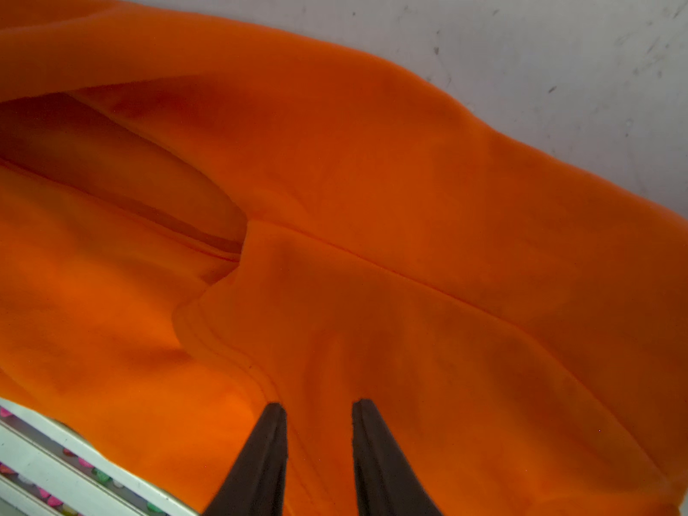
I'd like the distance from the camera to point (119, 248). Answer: 4.9 inches
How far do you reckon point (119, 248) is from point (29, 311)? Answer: 2.3 inches
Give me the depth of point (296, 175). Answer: 5.1 inches
